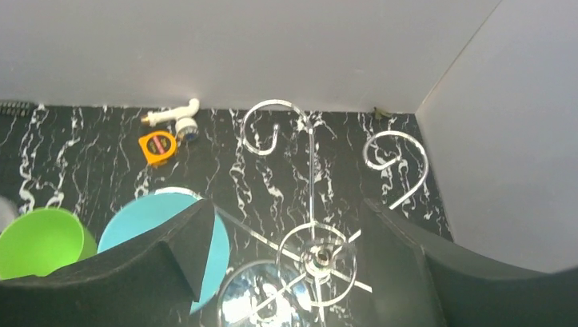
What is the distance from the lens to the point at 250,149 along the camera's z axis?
25.14 inches

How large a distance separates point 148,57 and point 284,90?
0.242m

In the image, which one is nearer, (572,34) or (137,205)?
(137,205)

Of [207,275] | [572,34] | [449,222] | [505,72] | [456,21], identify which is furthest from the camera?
[449,222]

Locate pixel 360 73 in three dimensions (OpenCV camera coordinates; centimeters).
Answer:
(13.1, -16.5, 63.5)

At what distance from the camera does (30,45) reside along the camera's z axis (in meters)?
0.503

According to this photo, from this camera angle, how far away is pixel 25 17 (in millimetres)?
464

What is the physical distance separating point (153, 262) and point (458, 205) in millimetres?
627

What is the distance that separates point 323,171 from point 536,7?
1.297 ft

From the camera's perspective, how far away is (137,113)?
63.5cm

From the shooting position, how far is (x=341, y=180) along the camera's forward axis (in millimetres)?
641

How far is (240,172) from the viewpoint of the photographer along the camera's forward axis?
2.018 feet

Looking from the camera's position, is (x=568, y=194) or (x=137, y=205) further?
(x=568, y=194)

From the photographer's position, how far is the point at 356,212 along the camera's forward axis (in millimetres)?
616

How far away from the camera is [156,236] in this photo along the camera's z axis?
99mm

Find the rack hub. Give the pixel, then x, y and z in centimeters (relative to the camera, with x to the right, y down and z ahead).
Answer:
(320, 257), at (5.1, 15.1, 55.7)

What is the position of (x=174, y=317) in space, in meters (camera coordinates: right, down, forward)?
(-0.032, 0.043, 0.098)

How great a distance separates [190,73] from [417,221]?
0.479 m
